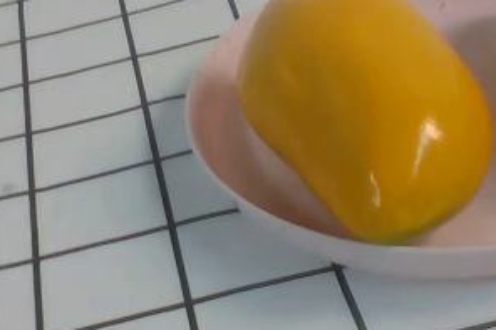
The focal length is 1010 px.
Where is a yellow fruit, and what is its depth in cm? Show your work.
Position in the image: (356, 91)
Opposite edges: (294, 170), (440, 34)
Apparent size = √((440 - 294)² + (170 - 34)²) = 200 px
Physical size ≈ 6.0 cm
Depth = focal length · physical size / apparent size = 1010 · 6.0 / 200 = 30.3 cm
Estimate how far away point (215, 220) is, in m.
0.34
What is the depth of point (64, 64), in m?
0.44
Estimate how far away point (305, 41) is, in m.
0.31
